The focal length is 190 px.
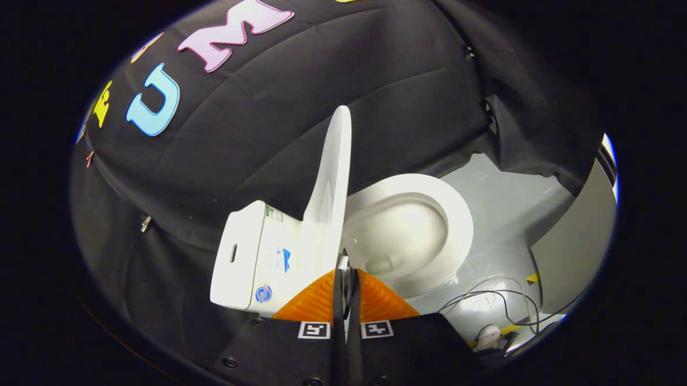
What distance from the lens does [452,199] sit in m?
0.391

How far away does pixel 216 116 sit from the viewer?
0.483 meters

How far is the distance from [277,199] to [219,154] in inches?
13.58

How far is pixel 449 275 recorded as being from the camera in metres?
0.289

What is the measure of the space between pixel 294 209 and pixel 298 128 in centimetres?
44.7

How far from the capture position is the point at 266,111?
52.5cm

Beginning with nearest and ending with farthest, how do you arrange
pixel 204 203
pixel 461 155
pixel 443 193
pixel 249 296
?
pixel 249 296 < pixel 443 193 < pixel 204 203 < pixel 461 155

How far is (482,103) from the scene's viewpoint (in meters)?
0.601

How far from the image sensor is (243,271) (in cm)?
36.7

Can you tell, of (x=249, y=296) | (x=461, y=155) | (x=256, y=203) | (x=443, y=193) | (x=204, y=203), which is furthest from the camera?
(x=461, y=155)

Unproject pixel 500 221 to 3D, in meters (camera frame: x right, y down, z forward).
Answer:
(0.671, 0.134, 0.591)

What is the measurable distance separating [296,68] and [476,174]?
95.3 cm

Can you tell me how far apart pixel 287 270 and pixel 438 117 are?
824 mm

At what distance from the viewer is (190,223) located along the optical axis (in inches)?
30.06

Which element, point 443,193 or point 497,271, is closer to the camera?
point 443,193

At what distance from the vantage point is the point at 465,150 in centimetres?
81.6

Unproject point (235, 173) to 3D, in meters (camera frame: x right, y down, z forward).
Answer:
(-0.428, -0.093, 0.662)

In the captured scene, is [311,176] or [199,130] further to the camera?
[311,176]

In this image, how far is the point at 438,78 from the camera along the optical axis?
1.679ft

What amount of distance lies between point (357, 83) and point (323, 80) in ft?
0.364

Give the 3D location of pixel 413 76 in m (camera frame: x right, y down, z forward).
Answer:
(0.242, -0.470, 0.505)

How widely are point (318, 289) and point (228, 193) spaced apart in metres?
0.787

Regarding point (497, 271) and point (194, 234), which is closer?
point (497, 271)
